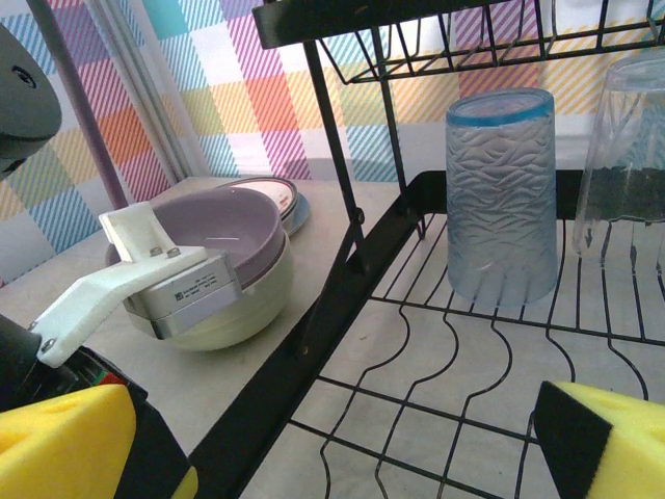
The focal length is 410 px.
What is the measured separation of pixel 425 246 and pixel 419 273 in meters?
0.049

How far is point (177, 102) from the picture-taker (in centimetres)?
78.3

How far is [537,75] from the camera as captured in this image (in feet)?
1.460

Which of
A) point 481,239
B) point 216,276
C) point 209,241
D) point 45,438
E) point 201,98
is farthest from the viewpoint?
point 201,98

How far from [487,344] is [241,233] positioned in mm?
249

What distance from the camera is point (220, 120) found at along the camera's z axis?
29.40 inches

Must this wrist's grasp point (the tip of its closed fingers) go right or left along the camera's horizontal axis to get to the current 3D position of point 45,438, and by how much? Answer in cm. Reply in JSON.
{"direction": "left", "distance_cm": 4.9}

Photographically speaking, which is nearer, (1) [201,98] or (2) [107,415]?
(2) [107,415]

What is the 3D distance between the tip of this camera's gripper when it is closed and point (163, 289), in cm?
10.4

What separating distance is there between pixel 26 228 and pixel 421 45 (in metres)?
0.671

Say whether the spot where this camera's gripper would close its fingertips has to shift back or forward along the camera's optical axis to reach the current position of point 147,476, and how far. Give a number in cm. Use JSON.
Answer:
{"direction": "forward", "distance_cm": 4.4}

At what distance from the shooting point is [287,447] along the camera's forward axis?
277mm

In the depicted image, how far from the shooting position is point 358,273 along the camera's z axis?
32.5 centimetres

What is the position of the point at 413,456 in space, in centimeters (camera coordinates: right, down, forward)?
(5.3, 12.7, 25.1)

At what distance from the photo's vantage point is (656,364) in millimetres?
264

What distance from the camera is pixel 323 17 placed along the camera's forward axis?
0.569ft

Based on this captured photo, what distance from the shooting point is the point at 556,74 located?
1.427ft

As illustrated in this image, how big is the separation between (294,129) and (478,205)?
449 millimetres

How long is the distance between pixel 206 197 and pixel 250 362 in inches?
6.84

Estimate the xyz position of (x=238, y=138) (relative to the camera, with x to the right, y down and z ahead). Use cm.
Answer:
(-16.3, -20.5, 74.7)

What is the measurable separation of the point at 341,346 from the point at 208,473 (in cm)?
15.5

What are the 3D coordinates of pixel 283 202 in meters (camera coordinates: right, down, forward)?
(-0.060, -0.066, 0.553)

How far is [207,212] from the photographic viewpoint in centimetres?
41.9

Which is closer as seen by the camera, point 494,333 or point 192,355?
point 494,333

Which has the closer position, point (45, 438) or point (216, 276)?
point (45, 438)

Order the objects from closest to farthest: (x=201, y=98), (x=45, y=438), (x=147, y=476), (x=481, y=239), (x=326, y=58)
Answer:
(x=45, y=438) < (x=147, y=476) < (x=481, y=239) < (x=326, y=58) < (x=201, y=98)

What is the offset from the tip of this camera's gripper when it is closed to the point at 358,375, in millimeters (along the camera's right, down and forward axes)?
(23, 61, 222)
